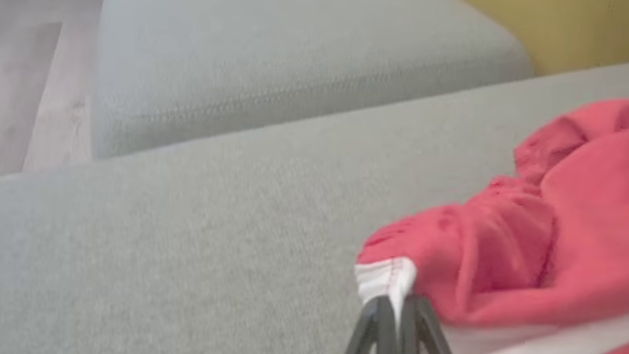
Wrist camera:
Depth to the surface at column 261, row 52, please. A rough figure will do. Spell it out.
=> Sixty-three centimetres
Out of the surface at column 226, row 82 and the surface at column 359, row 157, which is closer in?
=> The surface at column 359, row 157
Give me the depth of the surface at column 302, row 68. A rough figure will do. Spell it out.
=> Sixty-one centimetres
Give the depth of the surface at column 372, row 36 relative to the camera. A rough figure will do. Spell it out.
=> Sixty-five centimetres
